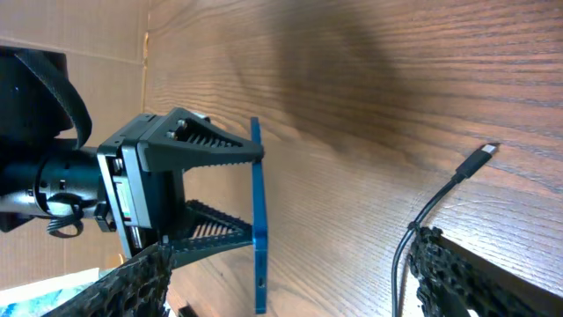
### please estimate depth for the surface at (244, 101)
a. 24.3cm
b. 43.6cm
b

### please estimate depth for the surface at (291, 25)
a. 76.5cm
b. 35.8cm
b

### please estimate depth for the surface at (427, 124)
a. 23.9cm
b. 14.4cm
a

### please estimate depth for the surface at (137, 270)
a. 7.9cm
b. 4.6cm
a

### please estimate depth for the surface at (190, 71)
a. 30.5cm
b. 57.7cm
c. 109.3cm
b

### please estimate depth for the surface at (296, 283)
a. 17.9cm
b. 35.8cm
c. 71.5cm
b

